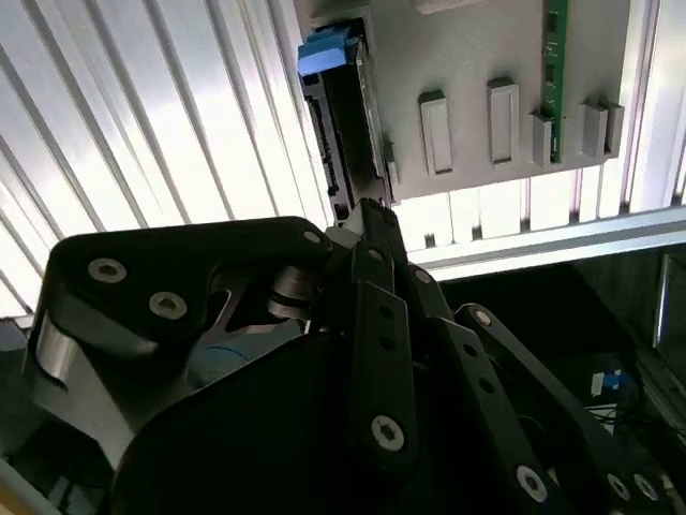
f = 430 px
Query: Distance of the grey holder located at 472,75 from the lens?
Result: Approximately 11.3 in
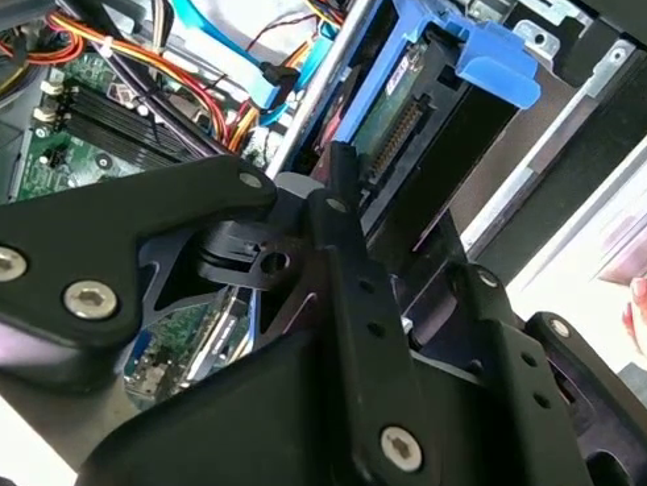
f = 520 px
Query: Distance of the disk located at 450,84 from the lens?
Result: Approximately 4.9 in
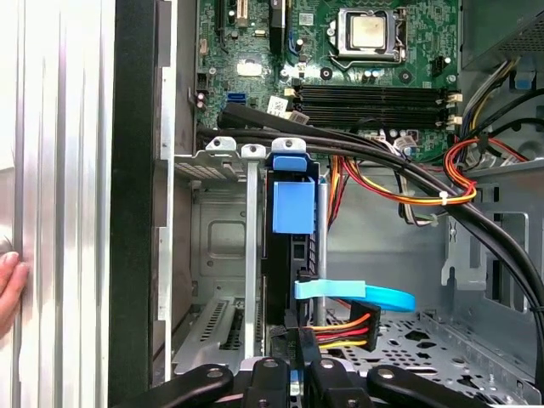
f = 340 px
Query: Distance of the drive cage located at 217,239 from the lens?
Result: Approximately 12.7 in
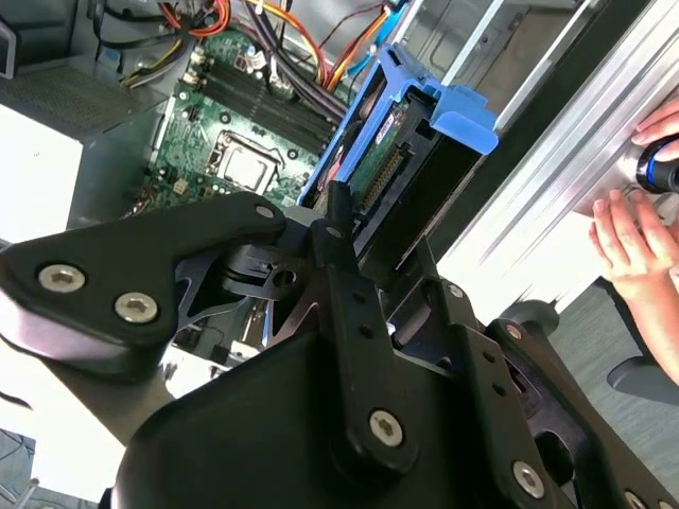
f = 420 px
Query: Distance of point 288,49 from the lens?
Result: Approximately 15.3 in
